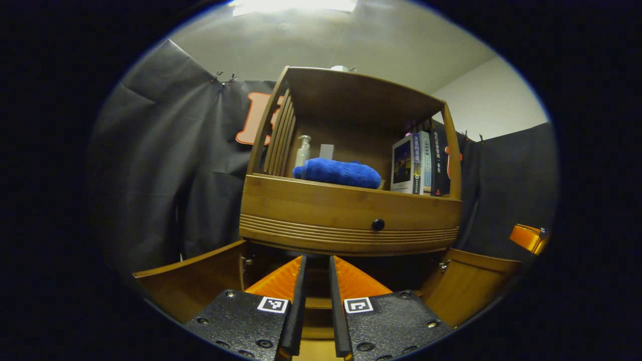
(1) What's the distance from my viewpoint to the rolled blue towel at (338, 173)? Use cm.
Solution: It's about 31.6 cm away.
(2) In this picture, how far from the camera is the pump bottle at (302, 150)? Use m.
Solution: That's 0.523 m.
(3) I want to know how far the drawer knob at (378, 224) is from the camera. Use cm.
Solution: Roughly 27.0 cm from the viewpoint.
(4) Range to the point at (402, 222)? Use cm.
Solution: I'd say 28.2 cm.
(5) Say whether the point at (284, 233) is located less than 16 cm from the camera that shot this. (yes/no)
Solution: no
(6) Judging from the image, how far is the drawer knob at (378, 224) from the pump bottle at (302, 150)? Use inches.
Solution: That's roughly 14.5 in.
